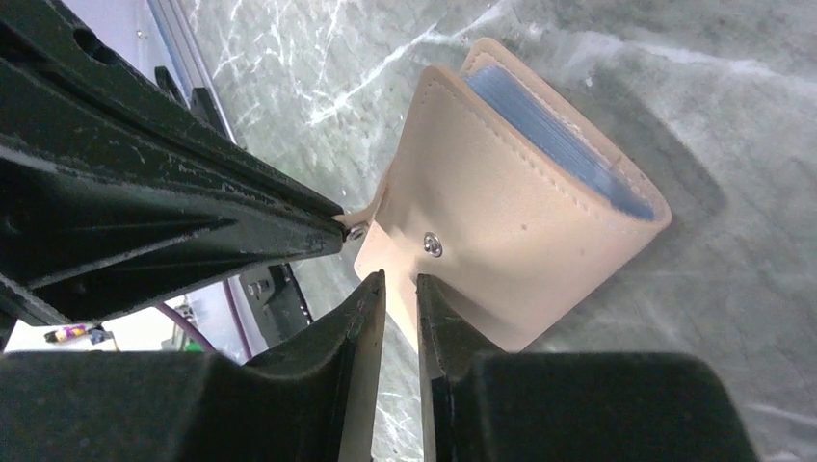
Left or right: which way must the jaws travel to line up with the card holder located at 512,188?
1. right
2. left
1

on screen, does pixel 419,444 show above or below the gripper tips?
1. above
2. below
2

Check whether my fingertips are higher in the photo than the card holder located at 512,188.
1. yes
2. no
2

